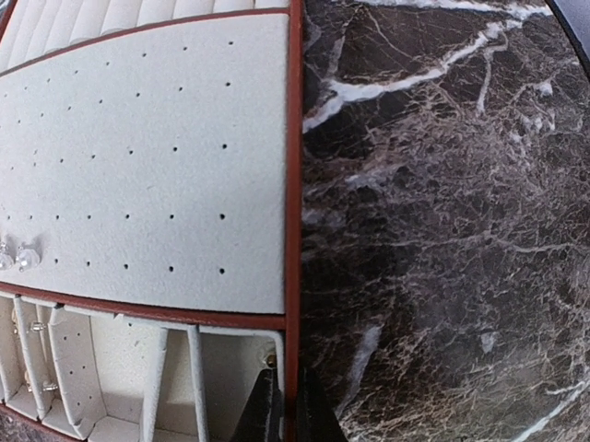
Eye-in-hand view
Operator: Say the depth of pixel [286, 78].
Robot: 83 millimetres or so.
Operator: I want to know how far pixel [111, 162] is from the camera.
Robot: 83 millimetres, roughly.
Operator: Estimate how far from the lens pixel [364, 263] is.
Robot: Roughly 99 millimetres.
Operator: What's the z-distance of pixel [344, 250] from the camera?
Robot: The depth is 100 millimetres.
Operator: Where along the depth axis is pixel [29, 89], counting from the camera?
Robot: It's 88 millimetres away.
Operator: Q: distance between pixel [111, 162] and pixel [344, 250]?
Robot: Around 77 millimetres, point to point.
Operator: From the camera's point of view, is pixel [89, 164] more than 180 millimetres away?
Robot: no
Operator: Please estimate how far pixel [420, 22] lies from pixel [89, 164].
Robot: Estimated: 130 millimetres.
